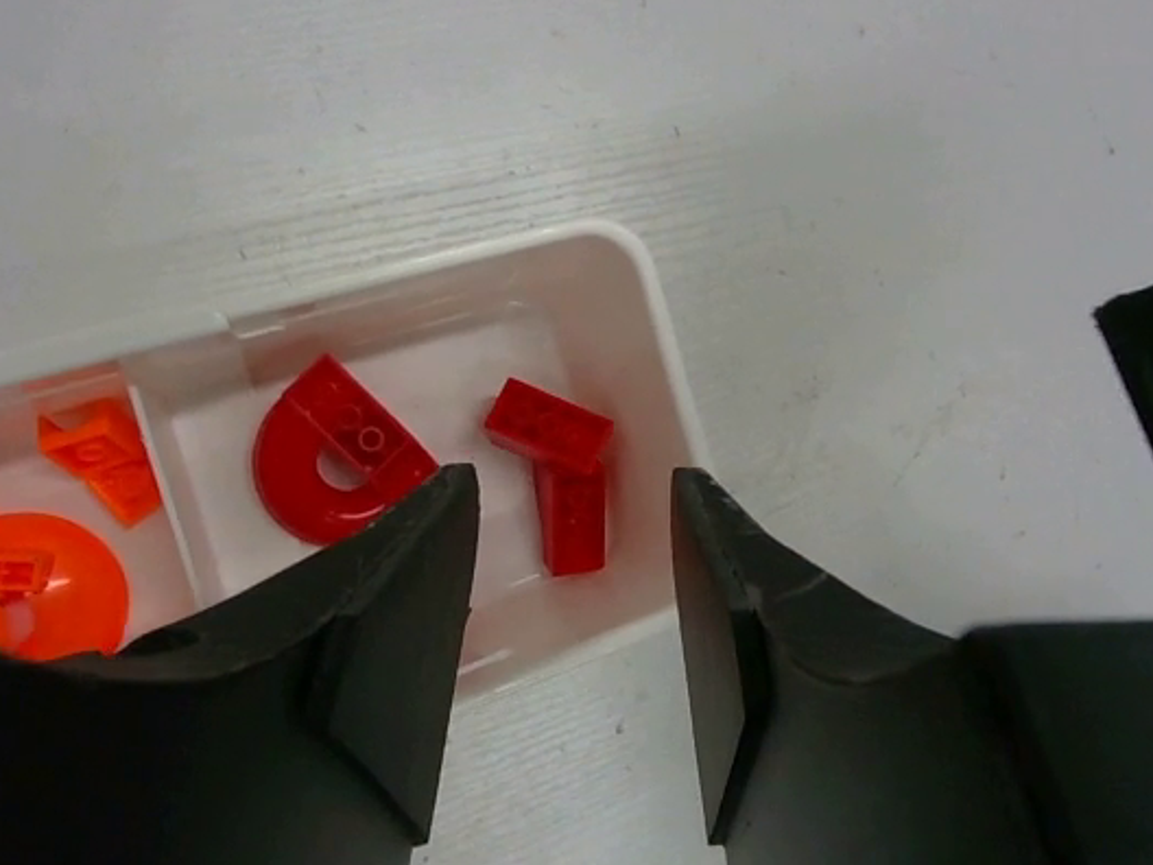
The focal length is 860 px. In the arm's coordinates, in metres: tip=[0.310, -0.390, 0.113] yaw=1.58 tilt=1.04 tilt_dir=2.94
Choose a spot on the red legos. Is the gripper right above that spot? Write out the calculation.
Red legos: at (549, 427)
Going straight down, the gripper lands at: (476, 489)
Gap right in the picture ≈ 0.015 m
Gap up in the picture ≈ 0.017 m
Picture right, in the arm's axes = (cos(yaw), sin(yaw)) = (cos(1.58), sin(1.58)) = (-0.009, 1.000)
Picture up, in the arm's axes = (-sin(yaw), cos(yaw)) = (-1.000, -0.009)
Move = gap right * picture right + gap up * picture up = 0.015 * (-0.009, 1.000) + 0.017 * (-1.000, -0.009) = (-0.017, 0.015) m
Target = tip + move = (0.310, -0.390) + (-0.017, 0.015) = (0.293, -0.375) m
Length of the move = sqrt((-0.017)^2 + 0.015^2) = 0.023 m
Lined up (within 0.02 m)? 0.023 >= 0.02, so no
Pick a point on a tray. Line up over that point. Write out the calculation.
Tray: at (660, 348)
Going straight down, the gripper lands at: (476, 489)
Gap right in the picture ≈ 0.032 m
Gap up in the picture ≈ 0.034 m
Picture right, in the arm's axes = (cos(yaw), sin(yaw)) = (cos(1.58), sin(1.58)) = (-0.009, 1.000)
Picture up, in the arm's axes = (-sin(yaw), cos(yaw)) = (-1.000, -0.009)
Move = gap right * picture right + gap up * picture up = 0.032 * (-0.009, 1.000) + 0.034 * (-1.000, -0.009) = (-0.034, 0.032) m
Target = tip + move = (0.310, -0.390) + (-0.034, 0.032) = (0.276, -0.358) m
Length of the move = sqrt((-0.034)^2 + 0.032^2) = 0.047 m
Already lined up (within 0.02 m)? 0.047 >= 0.02, so no
